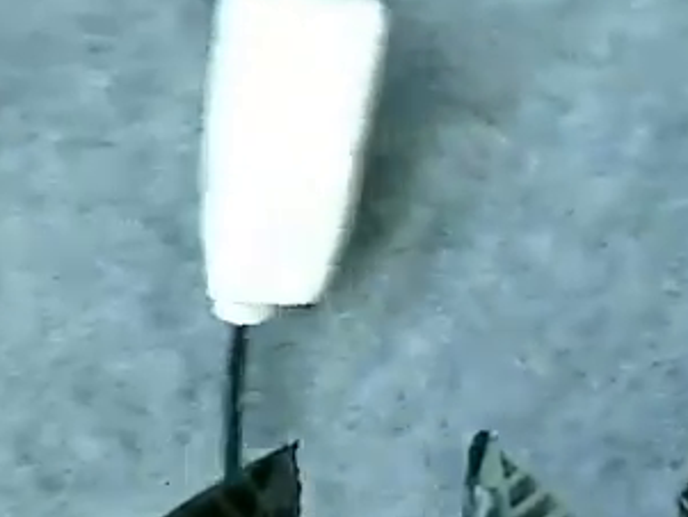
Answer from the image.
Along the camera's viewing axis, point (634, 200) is 0.191 metres out.
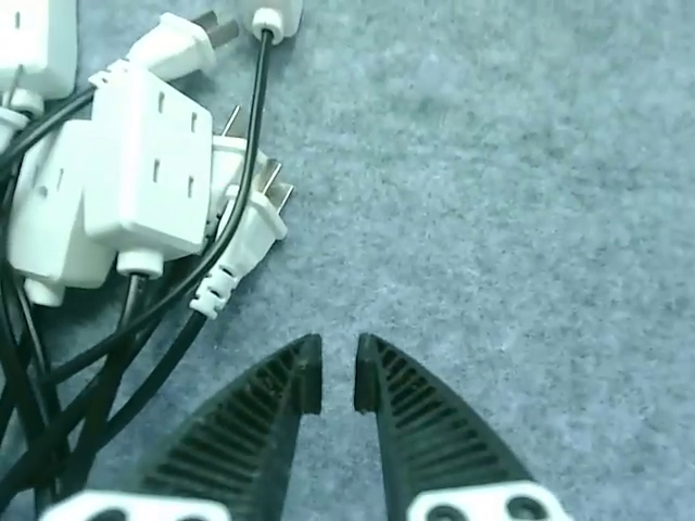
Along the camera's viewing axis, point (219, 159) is 0.159 metres out.
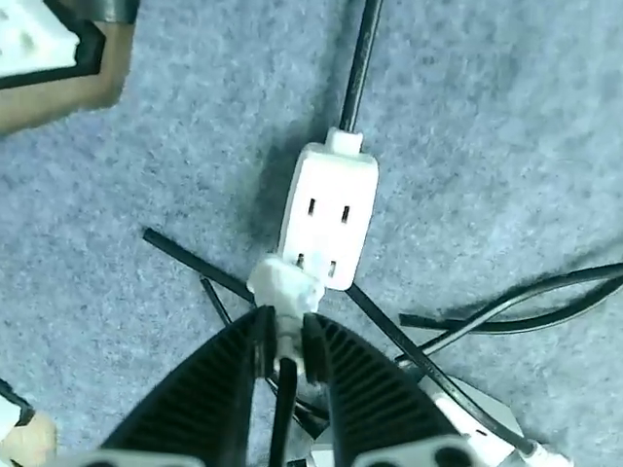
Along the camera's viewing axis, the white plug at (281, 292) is 0.136 metres out.
